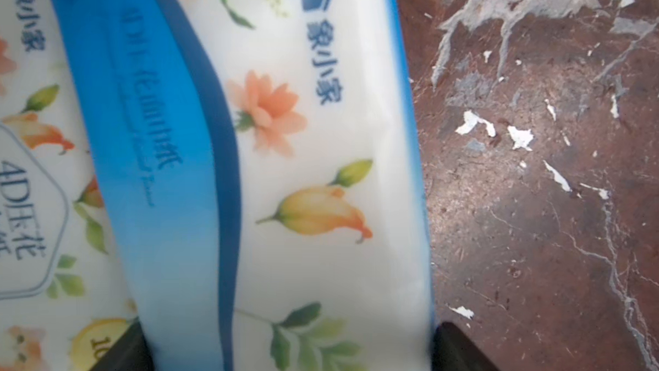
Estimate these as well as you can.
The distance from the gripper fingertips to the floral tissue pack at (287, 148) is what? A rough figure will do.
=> approx. 5 centimetres
